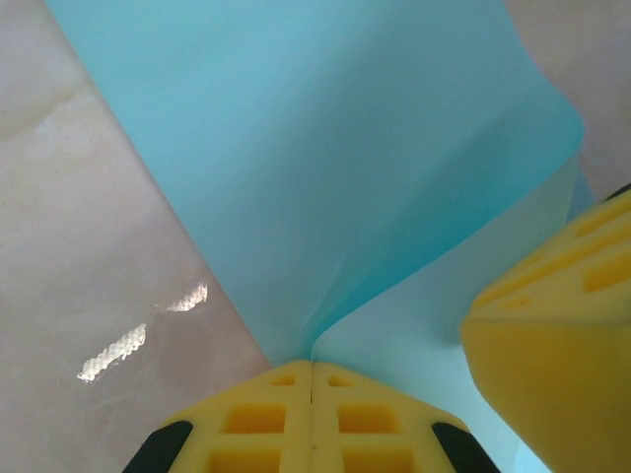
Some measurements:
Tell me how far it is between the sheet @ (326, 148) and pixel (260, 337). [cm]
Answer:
About 4.8 cm
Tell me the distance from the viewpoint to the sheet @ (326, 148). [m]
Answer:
About 0.092 m
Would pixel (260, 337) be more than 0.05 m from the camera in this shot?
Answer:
Yes
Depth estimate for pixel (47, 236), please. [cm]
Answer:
About 8.5 cm
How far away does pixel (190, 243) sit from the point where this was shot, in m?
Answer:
About 0.089 m
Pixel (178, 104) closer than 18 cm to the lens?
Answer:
Yes
